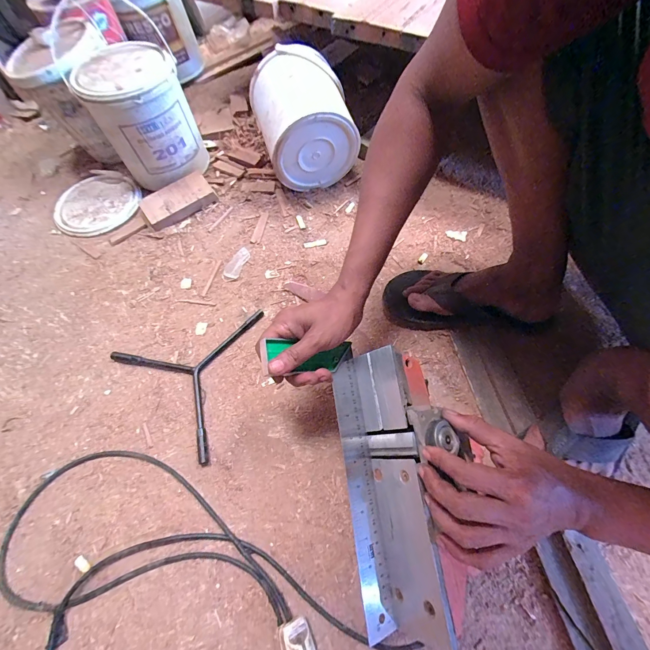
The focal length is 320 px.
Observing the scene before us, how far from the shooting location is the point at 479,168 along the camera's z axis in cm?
75.3

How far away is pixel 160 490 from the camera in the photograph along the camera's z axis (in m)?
0.445

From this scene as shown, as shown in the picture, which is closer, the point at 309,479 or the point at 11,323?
the point at 309,479

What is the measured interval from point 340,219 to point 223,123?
0.444 meters

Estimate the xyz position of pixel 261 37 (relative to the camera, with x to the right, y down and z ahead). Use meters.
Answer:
(-0.210, -0.954, 1.064)

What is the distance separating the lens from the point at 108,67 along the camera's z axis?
0.576 m

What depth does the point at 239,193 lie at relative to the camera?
0.716m

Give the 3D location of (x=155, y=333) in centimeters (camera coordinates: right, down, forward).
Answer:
(-29.6, 1.4, 56.1)

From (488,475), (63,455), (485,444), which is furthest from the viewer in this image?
(63,455)

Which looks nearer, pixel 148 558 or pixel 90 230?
pixel 148 558

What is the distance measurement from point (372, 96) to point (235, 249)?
644mm

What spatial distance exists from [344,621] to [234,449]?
242 mm

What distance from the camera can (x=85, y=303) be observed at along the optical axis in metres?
0.596

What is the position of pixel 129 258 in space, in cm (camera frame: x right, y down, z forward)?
(-39.0, -13.3, 64.0)

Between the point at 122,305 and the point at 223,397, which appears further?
the point at 122,305

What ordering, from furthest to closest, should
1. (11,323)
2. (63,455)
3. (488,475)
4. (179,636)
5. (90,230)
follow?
(90,230) → (11,323) → (63,455) → (179,636) → (488,475)

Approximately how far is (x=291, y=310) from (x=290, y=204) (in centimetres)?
42.4

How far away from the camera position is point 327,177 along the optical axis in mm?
693

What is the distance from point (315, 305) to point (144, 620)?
0.425 m

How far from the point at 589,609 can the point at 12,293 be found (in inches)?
39.35

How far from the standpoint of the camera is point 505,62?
0.837 ft

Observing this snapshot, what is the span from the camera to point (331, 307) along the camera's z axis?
34.7 cm

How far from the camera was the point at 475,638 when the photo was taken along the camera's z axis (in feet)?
1.181
